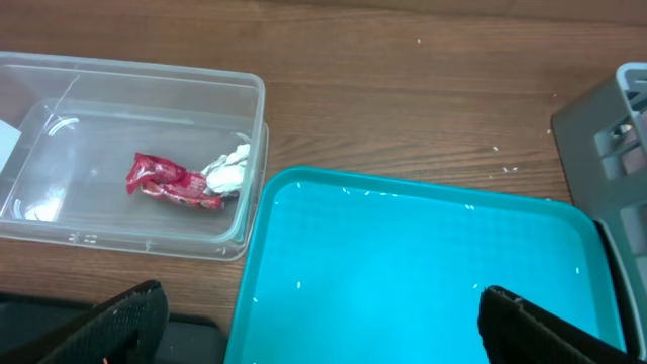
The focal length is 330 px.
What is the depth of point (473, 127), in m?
0.47
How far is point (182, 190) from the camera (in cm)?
38.6
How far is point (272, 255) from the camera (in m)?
0.38
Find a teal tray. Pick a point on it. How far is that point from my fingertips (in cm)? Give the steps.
Where the fingertips would meet: at (320, 299), depth ≈ 9.5 cm
Teal tray: at (380, 252), depth ≈ 39.0 cm
Forward = object depth - fingertip depth = 39.0 - 9.5 = 29.5 cm
Right of the fingertips ≈ 6.8 cm
Down from the fingertips ≈ 4.8 cm
Total distance = √(forward² + right² + down²) = √(29.5² + 6.8² + 4.8²) = 30.7 cm
